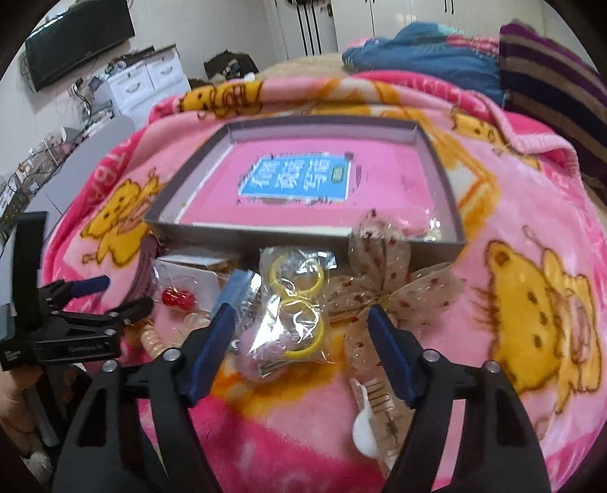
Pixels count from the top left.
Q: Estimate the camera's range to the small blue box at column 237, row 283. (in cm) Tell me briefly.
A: Depth: 15.5 cm.
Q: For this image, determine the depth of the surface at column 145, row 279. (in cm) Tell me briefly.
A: The camera is 18.7 cm from the surface at column 145, row 279.
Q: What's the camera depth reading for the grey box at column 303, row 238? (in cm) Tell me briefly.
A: The depth is 16.7 cm.
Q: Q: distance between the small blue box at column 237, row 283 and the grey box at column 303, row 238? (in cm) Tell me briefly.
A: Best guess: 5.7 cm.
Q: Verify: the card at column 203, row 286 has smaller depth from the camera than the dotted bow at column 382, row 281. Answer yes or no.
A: no
